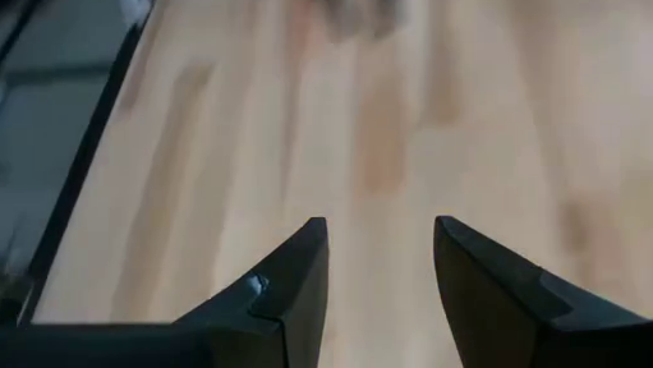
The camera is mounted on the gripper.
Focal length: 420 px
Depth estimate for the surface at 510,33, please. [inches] 12.7 inches
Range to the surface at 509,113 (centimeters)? 29.0 centimeters
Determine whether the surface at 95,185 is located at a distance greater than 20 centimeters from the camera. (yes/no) yes
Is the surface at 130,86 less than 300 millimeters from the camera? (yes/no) no
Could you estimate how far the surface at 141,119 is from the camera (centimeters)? 38.8 centimeters
